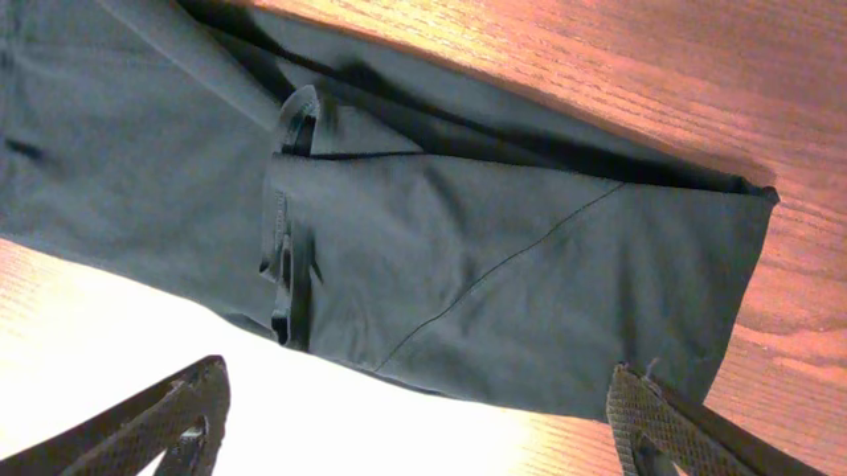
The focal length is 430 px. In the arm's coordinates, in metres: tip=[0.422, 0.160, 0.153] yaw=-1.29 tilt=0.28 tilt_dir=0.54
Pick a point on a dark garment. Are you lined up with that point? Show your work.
Dark garment: pixel (463, 245)
Going straight down, the gripper lands at: (439, 259)
Error right in the image ≈ 0.013 m
Error up in the image ≈ 0.008 m
Image right, in the arm's axes = (cos(yaw), sin(yaw)) = (cos(-1.29), sin(-1.29)) = (0.277, -0.961)
Image up, in the arm's axes = (-sin(yaw), cos(yaw)) = (0.961, 0.277)
Move = error right × image right + error up × image up = 0.013 × (0.277, -0.961) + 0.008 × (0.961, 0.277) = (0.011, -0.010) m
New position = tip + move = (0.422, 0.160) + (0.011, -0.010) = (0.433, 0.150) m
Length of the move = √(0.011² + (-0.010)²) = 0.015 m
Lined up (within 0.02 m)? 0.015 < 0.02, so yes
